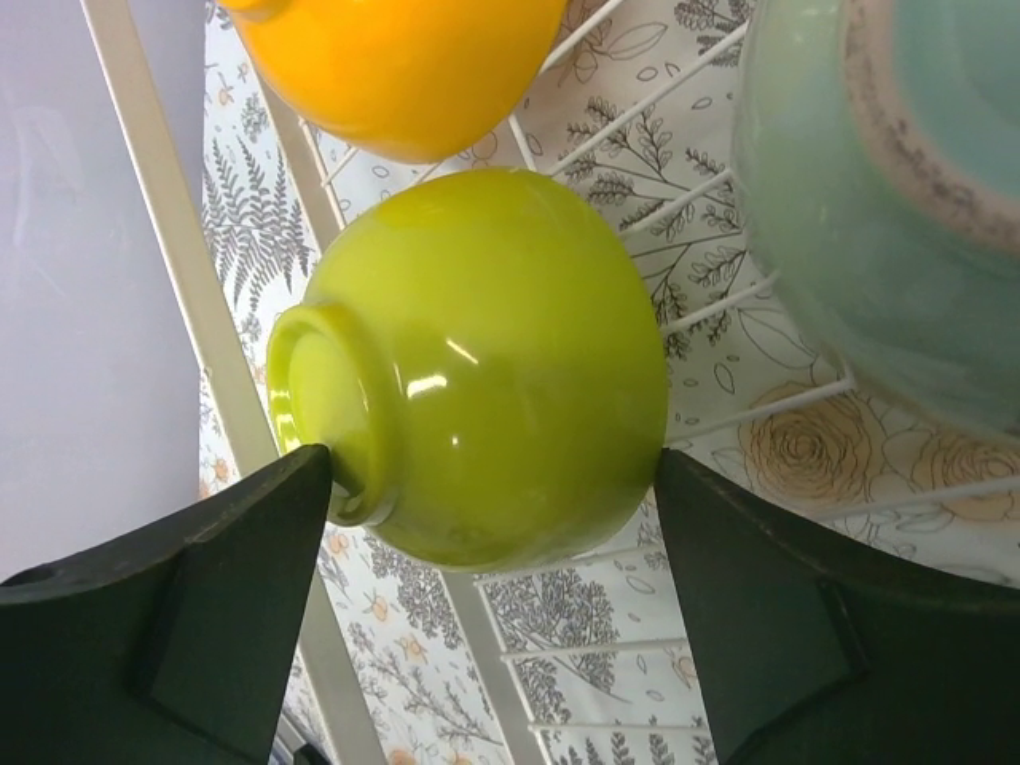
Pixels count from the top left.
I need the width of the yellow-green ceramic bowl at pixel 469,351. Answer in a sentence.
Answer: I'd say 9.6 cm.
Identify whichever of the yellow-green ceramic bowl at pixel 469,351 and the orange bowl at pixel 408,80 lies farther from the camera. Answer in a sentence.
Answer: The orange bowl, it's more distant.
